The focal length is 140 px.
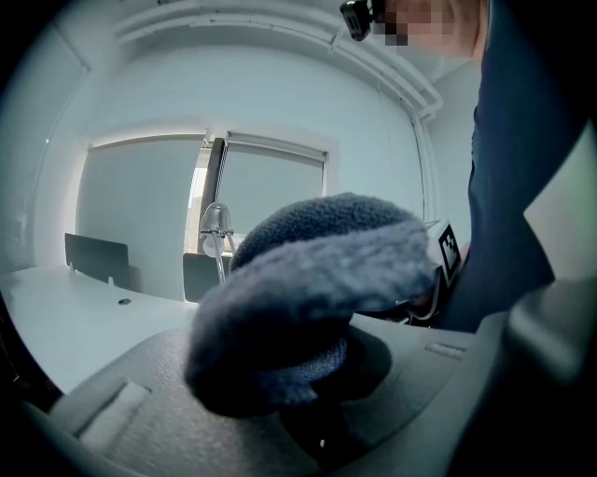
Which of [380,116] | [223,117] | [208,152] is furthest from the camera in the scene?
[380,116]

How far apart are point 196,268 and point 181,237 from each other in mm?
294

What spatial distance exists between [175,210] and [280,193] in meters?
0.655

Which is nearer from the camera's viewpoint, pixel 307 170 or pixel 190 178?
pixel 190 178

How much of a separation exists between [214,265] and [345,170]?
37.52 inches

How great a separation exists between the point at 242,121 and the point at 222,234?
0.871 meters

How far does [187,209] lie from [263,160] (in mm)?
574

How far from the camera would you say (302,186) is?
3.119 ft

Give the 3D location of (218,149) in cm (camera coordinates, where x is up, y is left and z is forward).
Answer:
(60.8, 54.6, 80.2)

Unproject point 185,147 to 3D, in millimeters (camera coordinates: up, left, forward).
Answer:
(575, 720, 663)

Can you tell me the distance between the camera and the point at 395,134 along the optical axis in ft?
3.517

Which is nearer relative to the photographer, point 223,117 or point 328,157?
point 223,117

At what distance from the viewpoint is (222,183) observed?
0.803m

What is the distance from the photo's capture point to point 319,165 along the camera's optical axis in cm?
99.1

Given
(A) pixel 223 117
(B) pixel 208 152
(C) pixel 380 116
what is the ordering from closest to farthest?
(A) pixel 223 117 → (B) pixel 208 152 → (C) pixel 380 116

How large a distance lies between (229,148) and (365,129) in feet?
3.521

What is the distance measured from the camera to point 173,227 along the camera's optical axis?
65.7 centimetres

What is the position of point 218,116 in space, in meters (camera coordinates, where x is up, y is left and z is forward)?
(0.720, 0.471, 0.617)

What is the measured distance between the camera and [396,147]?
1070 mm

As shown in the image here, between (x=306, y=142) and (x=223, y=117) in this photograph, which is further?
(x=306, y=142)

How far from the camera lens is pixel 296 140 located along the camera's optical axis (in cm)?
87.0

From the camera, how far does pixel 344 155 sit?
870 millimetres

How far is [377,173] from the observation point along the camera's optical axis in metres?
0.965
